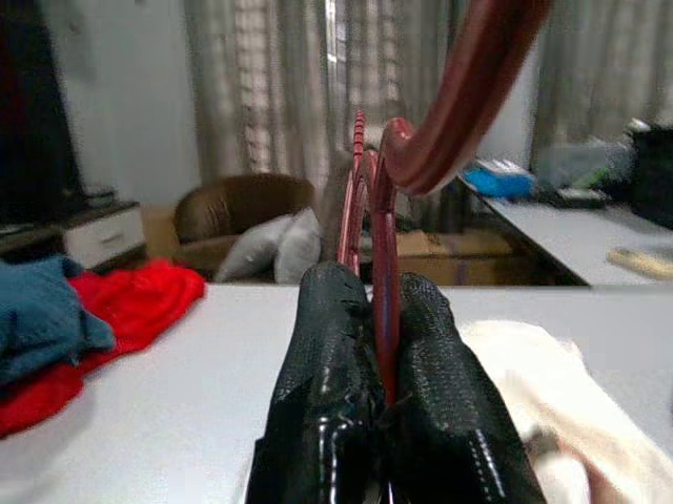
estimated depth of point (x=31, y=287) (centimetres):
44.2
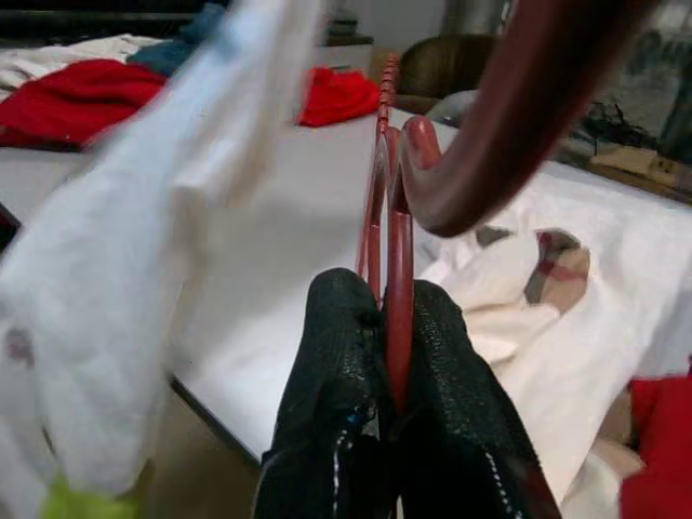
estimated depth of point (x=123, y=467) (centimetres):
26.2
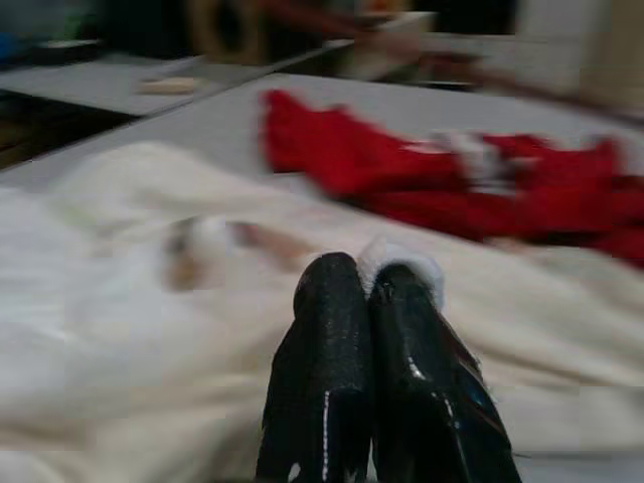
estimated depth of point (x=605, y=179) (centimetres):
26.7
